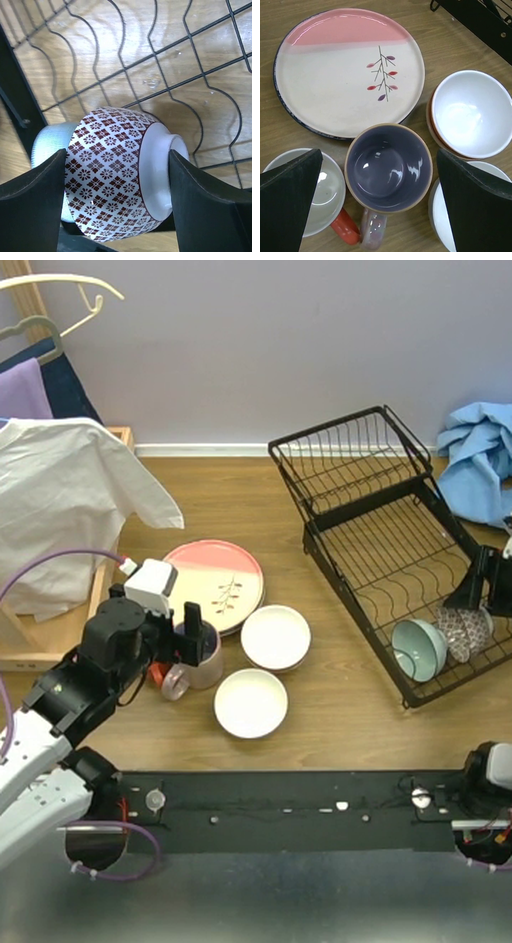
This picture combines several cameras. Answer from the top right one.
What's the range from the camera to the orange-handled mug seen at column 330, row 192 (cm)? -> ~28.2 cm.
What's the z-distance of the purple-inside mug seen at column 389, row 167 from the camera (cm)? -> ~30.4 cm.
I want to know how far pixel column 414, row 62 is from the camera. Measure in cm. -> ~31.2 cm.
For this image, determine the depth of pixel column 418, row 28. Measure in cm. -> ~38.2 cm.
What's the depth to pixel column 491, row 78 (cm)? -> ~27.7 cm.
